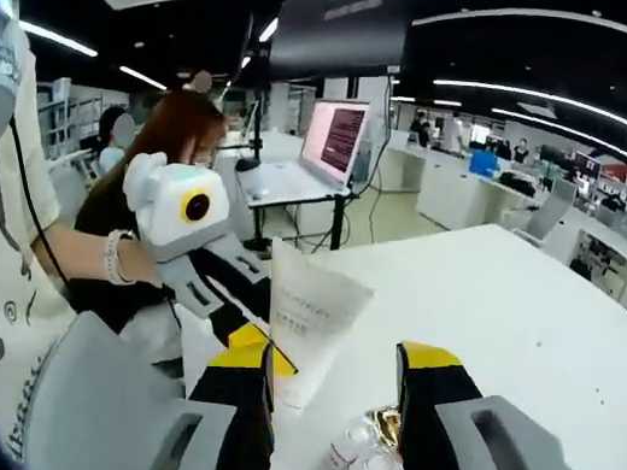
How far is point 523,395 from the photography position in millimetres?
240

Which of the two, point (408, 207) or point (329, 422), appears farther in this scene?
point (408, 207)

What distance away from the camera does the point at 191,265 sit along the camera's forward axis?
0.191m

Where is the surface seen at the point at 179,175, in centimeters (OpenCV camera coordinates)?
(-9.7, -4.2, 16.2)

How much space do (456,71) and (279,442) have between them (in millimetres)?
5250

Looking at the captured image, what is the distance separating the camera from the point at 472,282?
536mm

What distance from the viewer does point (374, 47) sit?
0.415 m

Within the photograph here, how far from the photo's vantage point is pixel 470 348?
1.158 feet

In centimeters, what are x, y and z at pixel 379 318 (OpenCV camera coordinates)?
(11.6, 15.2, 43.2)

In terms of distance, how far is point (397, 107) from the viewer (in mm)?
4423

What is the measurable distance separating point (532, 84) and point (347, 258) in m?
4.815

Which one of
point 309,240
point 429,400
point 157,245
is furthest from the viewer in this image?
point 309,240

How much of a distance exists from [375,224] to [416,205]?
101.7 centimetres

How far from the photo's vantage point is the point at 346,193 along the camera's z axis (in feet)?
2.097

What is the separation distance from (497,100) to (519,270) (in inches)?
202.59

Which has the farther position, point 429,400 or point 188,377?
point 188,377

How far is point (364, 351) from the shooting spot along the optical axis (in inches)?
14.32

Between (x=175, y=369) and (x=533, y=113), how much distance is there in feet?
19.605

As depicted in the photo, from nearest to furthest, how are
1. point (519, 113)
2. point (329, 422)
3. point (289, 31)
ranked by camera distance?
point (329, 422)
point (289, 31)
point (519, 113)

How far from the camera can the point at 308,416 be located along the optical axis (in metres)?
0.261

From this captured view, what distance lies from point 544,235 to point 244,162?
1.919 metres

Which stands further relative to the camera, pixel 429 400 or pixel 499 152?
pixel 499 152

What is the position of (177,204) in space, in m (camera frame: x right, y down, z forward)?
(-0.096, -0.021, 0.161)
